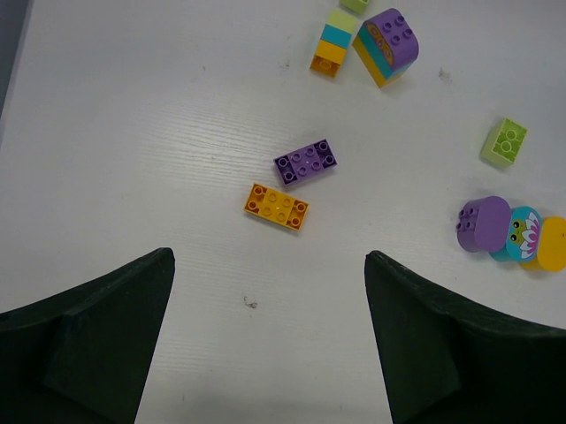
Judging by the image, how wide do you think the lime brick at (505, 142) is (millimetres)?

I'd put it at 37 mm.

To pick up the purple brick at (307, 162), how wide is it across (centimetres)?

Somewhere near 3.3 cm.

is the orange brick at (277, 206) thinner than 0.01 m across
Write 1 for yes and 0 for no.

0

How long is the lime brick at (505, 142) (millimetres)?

close to 55 mm

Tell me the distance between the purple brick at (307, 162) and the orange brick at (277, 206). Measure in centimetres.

They're about 5.7 cm apart.

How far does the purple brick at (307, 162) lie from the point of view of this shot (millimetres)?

Around 367 mm.

